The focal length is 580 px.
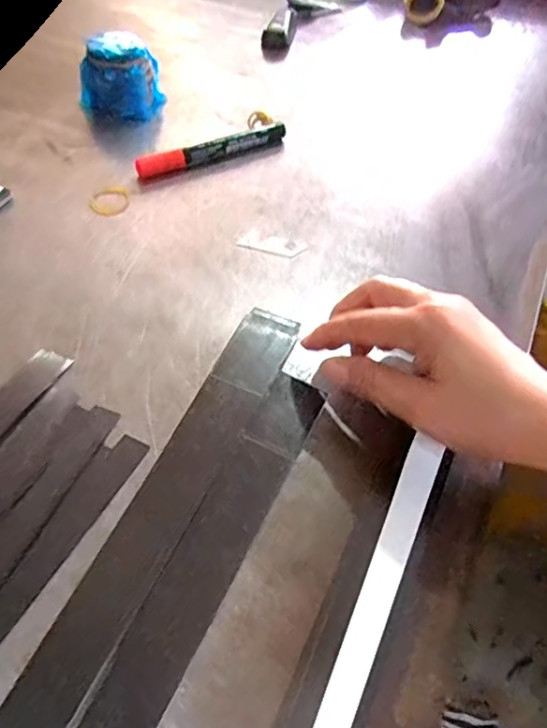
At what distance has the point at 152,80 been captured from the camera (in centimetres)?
52.7

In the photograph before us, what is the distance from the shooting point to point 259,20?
70.1cm

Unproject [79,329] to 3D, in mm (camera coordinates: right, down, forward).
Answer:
(-119, -21, 354)

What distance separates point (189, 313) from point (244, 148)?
195mm

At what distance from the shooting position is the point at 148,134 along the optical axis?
508 mm

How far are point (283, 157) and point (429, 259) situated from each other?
0.166m

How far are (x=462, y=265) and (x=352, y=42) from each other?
422 mm

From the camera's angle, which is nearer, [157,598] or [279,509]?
[157,598]

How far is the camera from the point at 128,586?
25.9cm

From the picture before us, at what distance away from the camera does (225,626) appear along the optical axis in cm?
24.9

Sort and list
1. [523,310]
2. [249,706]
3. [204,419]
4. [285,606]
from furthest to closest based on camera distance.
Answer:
[523,310], [204,419], [285,606], [249,706]

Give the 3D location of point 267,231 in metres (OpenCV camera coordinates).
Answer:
(-0.005, -0.098, 0.426)

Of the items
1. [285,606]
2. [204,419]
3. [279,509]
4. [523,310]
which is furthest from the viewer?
[523,310]

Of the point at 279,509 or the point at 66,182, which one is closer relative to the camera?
the point at 279,509

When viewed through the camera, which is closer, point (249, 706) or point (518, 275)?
point (249, 706)

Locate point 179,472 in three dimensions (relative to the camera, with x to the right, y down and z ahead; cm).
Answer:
(-4.8, 5.5, 29.1)

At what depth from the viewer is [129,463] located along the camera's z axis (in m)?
0.300

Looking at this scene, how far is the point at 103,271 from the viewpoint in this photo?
0.388 meters

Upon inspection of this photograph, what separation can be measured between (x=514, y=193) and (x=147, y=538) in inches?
16.24

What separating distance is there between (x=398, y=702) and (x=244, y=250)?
29.2 centimetres

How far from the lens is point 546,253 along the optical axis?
436 mm

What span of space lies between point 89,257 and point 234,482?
201 millimetres

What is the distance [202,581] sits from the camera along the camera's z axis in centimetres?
26.1
